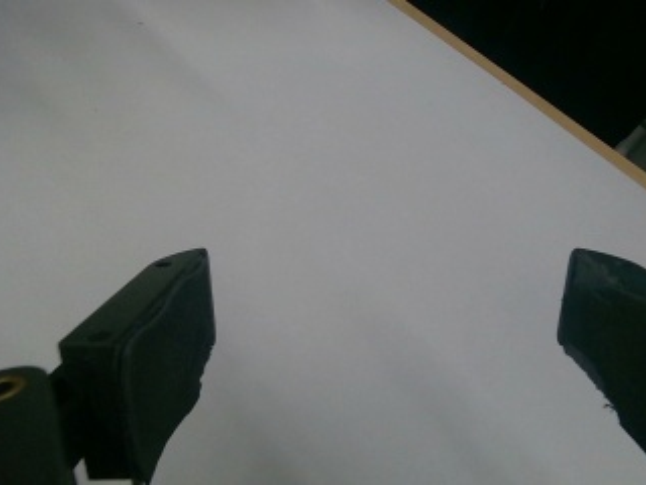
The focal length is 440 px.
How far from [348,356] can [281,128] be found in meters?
0.146

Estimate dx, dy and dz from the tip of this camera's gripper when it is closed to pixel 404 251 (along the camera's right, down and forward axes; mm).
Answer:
(25, -2, 106)

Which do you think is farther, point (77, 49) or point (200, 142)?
point (77, 49)

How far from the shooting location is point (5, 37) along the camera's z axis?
23.9 cm

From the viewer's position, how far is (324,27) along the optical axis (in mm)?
376

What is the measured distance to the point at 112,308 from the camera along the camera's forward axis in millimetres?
76

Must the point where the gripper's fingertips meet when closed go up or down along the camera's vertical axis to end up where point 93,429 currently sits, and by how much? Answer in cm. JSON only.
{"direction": "down", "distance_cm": 2.1}

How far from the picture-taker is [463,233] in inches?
9.53

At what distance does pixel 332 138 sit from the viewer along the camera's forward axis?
10.48 inches

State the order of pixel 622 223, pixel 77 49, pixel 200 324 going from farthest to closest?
pixel 622 223
pixel 77 49
pixel 200 324

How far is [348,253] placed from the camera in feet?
0.676

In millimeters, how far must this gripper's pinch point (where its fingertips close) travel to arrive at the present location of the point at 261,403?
70

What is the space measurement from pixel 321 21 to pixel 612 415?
0.359m

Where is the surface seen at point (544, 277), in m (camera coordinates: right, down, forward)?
(0.123, 0.020, 0.237)

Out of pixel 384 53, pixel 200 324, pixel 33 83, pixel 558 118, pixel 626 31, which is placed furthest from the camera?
pixel 626 31

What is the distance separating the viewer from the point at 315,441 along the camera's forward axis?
0.145 metres

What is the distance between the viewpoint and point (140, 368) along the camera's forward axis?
0.225 ft

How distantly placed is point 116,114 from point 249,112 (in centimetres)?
7.0

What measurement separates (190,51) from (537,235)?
247mm

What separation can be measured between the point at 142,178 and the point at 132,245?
3.9cm

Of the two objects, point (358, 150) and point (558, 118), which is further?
point (558, 118)

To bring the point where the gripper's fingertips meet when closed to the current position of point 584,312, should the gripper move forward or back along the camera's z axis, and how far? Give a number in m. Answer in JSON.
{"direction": "back", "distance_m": 0.027}

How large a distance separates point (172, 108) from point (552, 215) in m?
0.243

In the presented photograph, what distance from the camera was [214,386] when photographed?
0.148 metres

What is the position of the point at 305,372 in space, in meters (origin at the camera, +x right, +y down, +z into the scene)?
(-0.006, 0.047, 0.160)

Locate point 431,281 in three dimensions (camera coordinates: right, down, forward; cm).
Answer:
(5.2, 1.9, 21.0)

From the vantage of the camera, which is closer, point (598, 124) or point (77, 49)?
point (77, 49)
